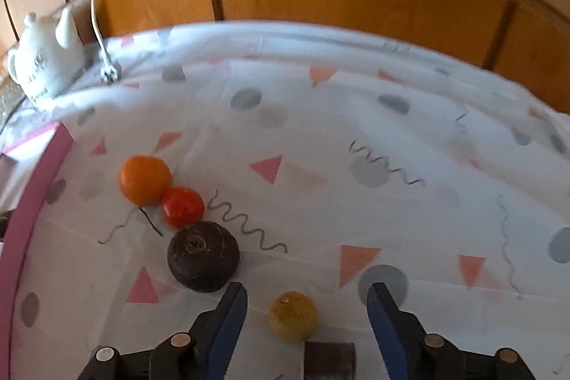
<question>Ignore everything else; how wide is the small yellow-brown fruit seen at (293, 315)? No need to be exact. Spell it out.</question>
<answer>three centimetres</answer>
<question>Checking: how far is the orange seen at (144, 179) from the red fruit seen at (183, 207)? No need to be exact. Spell it out.</question>
<answer>four centimetres</answer>
